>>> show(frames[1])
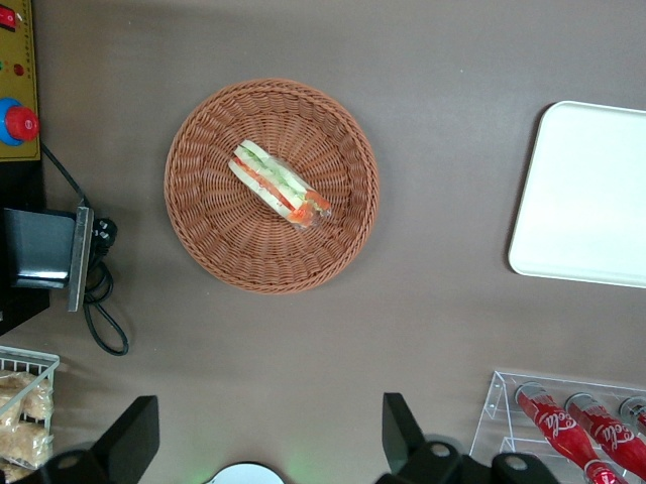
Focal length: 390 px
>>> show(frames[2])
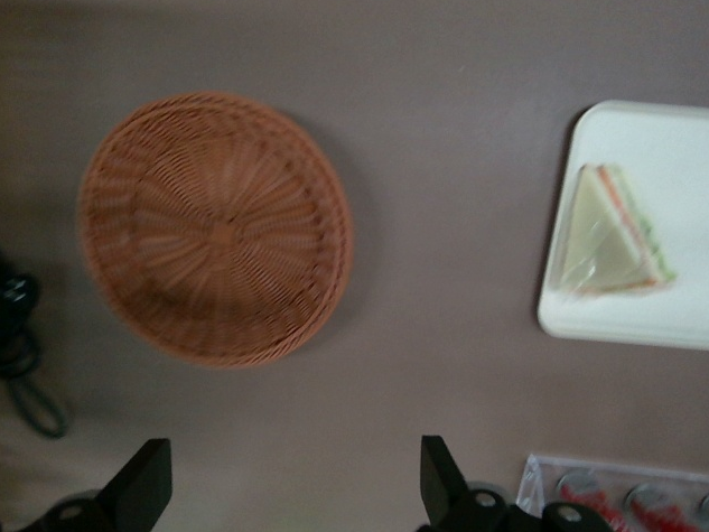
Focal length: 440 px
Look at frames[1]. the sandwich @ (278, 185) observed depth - 508 mm.
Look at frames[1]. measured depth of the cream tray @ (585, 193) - 604 mm.
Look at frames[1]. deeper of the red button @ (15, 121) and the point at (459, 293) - The point at (459, 293).
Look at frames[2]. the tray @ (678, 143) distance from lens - 479 mm.
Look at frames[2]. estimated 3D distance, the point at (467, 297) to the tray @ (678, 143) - 287 mm.
